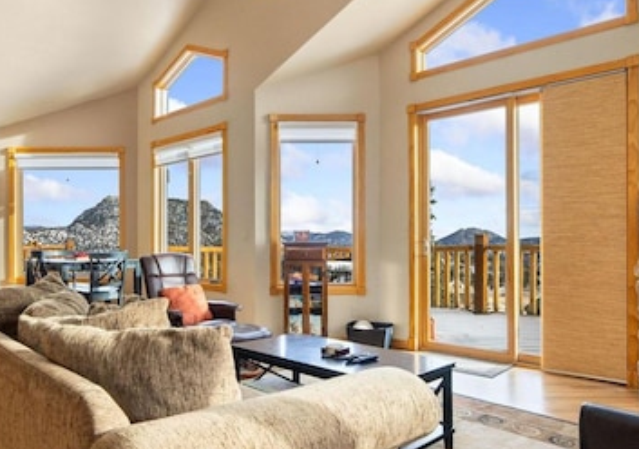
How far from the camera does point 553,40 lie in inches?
177

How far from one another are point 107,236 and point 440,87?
454 cm

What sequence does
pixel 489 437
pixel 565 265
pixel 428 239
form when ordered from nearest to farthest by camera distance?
pixel 489 437 < pixel 565 265 < pixel 428 239

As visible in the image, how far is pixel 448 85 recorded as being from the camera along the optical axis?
5047mm

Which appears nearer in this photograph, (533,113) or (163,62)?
(533,113)

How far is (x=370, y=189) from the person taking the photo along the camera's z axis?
5403 mm

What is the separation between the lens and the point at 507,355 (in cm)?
462

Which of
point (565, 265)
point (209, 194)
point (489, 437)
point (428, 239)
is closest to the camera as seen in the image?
point (489, 437)

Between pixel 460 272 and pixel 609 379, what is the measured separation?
174 centimetres

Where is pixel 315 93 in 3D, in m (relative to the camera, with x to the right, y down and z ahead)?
(-0.05, -1.27, 5.46)

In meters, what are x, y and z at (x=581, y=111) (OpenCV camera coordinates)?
(2.00, -0.84, 4.32)

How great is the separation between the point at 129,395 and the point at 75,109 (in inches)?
261

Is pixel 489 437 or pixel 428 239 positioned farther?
pixel 428 239

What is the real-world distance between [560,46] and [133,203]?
502 centimetres

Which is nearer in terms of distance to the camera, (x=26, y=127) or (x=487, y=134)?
(x=487, y=134)

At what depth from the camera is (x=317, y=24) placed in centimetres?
476

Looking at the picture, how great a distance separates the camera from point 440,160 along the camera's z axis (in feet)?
17.0

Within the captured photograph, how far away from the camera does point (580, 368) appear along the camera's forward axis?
13.7 ft

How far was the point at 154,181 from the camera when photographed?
658cm

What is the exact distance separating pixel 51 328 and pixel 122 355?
0.35m

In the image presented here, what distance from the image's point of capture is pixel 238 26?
5628mm

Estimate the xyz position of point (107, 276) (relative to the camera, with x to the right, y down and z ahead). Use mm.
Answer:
(-2149, 533, 5299)

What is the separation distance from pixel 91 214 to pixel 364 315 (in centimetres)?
398
